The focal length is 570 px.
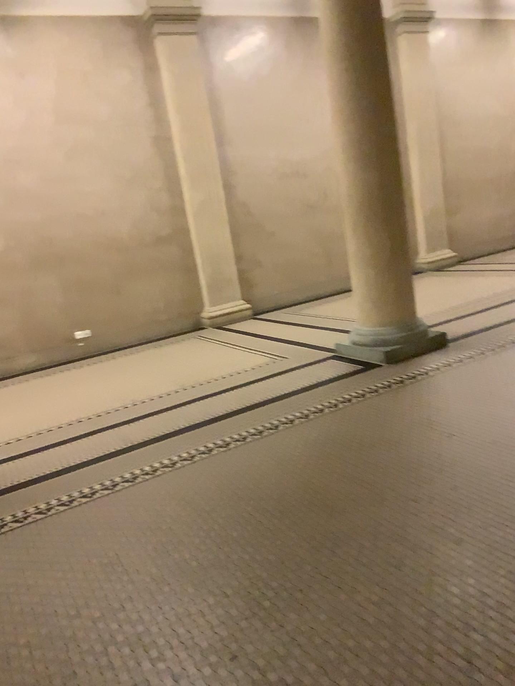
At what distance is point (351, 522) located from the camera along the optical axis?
2535mm

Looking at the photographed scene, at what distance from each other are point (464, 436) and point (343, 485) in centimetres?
82

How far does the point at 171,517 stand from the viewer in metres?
2.84

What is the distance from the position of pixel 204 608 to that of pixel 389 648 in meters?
0.70

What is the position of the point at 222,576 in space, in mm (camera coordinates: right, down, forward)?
(-136, 974, 2307)

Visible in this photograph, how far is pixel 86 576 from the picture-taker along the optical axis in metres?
2.46

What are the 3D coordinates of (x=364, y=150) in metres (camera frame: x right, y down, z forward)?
(0.90, -1.54, 4.73)

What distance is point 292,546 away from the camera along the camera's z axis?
2432mm

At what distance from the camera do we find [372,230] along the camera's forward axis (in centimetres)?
488

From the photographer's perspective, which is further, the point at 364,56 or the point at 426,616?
the point at 364,56

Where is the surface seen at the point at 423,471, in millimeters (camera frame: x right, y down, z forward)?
(846, 688, 2879)

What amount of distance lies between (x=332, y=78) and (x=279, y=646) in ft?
13.9

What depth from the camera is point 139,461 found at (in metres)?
3.62

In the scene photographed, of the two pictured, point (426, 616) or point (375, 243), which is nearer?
point (426, 616)

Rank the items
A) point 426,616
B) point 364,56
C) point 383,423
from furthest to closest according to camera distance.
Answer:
point 364,56
point 383,423
point 426,616

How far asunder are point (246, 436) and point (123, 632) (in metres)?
1.77

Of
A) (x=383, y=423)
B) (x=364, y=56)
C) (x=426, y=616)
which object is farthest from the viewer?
(x=364, y=56)

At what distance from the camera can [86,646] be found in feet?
6.69

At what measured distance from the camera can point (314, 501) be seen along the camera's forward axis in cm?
278

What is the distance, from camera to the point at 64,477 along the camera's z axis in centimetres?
356

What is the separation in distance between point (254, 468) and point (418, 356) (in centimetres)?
218

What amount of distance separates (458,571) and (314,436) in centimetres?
152
